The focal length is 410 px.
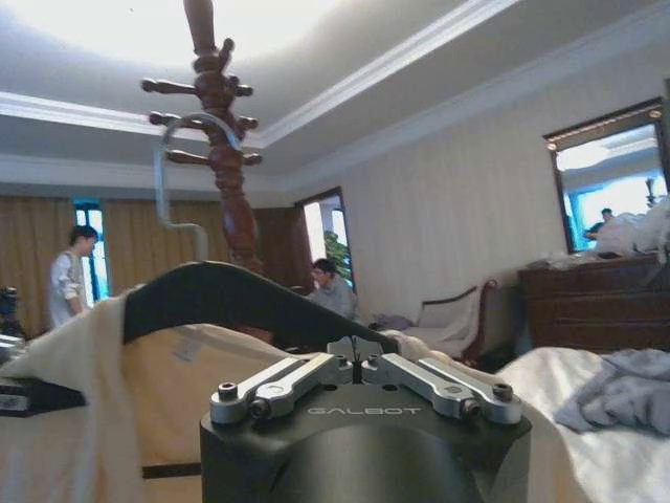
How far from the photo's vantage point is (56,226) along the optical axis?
14.356ft

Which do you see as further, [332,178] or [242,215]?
[332,178]

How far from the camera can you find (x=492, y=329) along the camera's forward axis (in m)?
3.054

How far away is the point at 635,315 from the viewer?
98.50 inches

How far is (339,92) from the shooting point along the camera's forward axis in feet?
11.314

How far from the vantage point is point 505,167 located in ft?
11.573

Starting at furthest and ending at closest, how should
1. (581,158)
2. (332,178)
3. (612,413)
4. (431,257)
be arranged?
(332,178)
(431,257)
(581,158)
(612,413)

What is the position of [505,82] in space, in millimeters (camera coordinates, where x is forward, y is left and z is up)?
(3468, -1490, 1468)

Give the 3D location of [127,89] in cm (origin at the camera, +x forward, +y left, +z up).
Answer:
(293.6, 146.7, 119.1)

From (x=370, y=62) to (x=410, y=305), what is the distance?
7.925ft

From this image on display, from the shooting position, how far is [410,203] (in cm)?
427.1

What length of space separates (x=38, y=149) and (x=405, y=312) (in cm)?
375.5

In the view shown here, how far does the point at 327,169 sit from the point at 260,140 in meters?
1.091

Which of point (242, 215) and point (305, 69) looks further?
point (305, 69)

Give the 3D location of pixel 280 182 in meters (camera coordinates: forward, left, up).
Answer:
(5.697, 0.698, 0.993)

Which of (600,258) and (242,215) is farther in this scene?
(600,258)

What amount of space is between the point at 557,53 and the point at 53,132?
395.7 cm

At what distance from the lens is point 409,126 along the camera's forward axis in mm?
4220

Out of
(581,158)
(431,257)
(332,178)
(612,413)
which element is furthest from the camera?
(332,178)

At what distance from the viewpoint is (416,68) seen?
10.032 feet

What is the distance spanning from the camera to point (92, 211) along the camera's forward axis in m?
4.698

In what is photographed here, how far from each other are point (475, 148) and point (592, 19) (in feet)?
4.047

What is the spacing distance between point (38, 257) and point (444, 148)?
4.268 m
